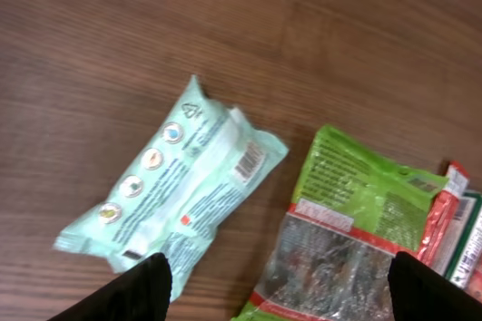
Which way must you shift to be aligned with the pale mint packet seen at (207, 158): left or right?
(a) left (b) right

a

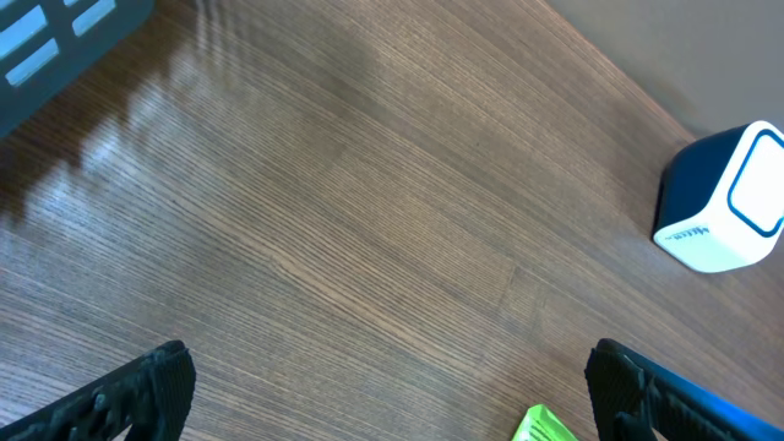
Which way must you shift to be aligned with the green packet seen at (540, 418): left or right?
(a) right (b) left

a

